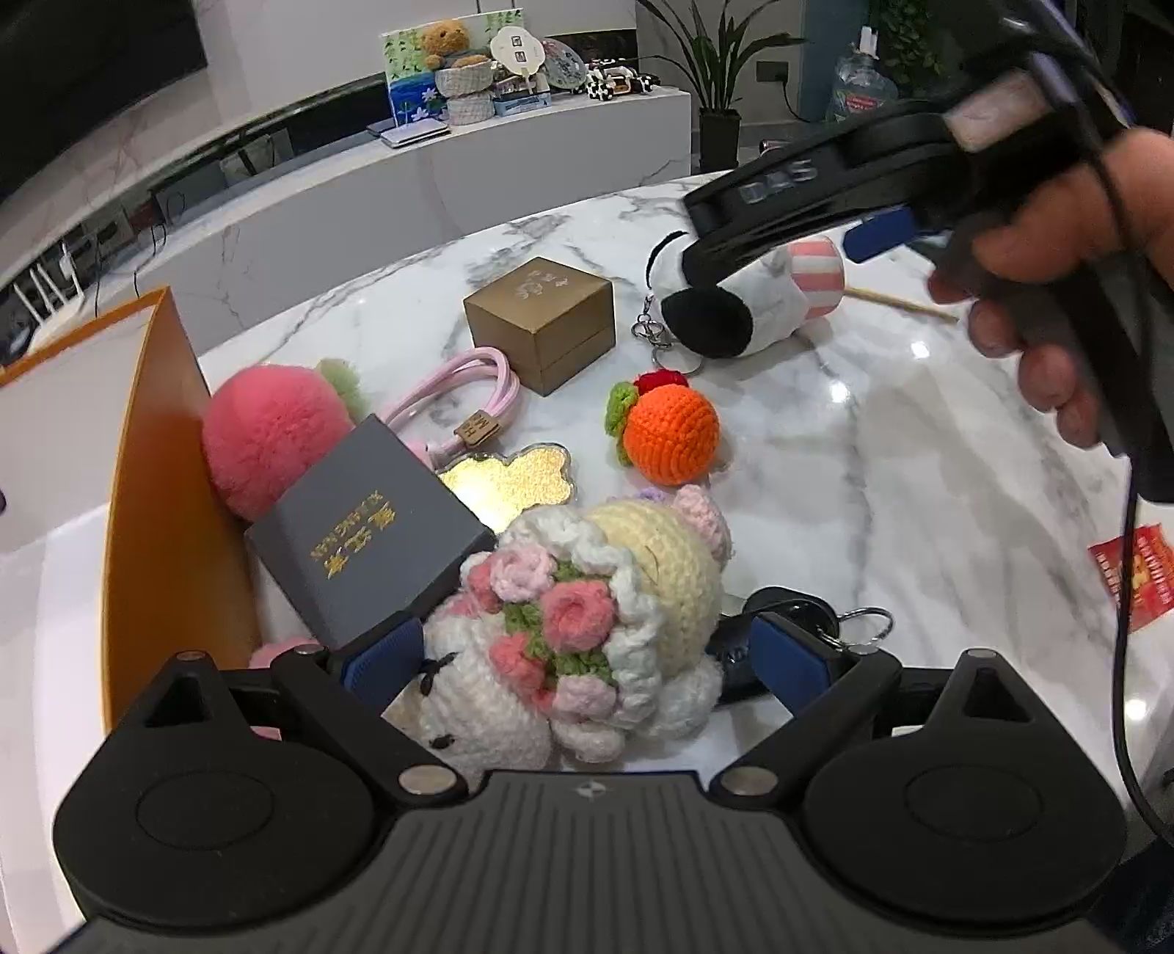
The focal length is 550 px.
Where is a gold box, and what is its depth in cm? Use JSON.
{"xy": [543, 321], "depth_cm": 25.6}
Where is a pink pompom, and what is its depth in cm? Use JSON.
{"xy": [274, 442], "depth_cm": 20.8}
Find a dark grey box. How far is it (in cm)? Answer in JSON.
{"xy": [367, 542], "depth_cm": 18.2}
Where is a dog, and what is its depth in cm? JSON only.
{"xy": [734, 308], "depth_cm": 23.8}
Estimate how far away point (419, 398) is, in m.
0.28
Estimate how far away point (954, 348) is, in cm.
29.2
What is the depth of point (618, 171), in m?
1.32
